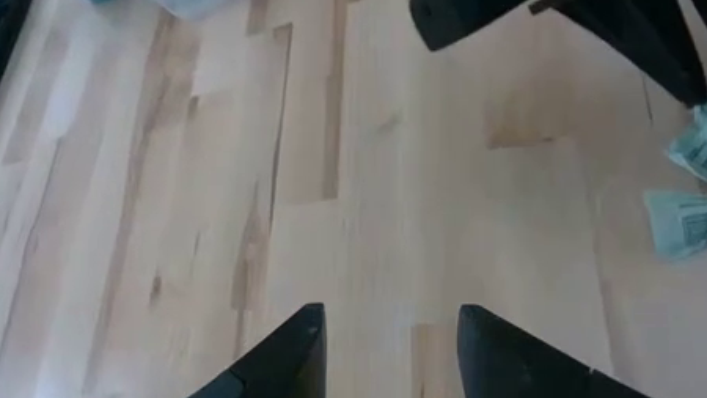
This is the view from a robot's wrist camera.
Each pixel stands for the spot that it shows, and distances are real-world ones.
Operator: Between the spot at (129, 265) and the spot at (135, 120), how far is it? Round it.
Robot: 0.13 m
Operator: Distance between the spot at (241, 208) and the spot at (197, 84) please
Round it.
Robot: 0.13 m
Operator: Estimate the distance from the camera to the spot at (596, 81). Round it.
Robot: 0.27 m
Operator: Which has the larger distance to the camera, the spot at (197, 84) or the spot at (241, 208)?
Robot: the spot at (197, 84)
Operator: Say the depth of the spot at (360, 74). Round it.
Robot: 0.34 m
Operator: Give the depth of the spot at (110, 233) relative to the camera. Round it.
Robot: 0.37 m
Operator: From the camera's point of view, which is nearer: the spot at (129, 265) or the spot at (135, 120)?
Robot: the spot at (129, 265)
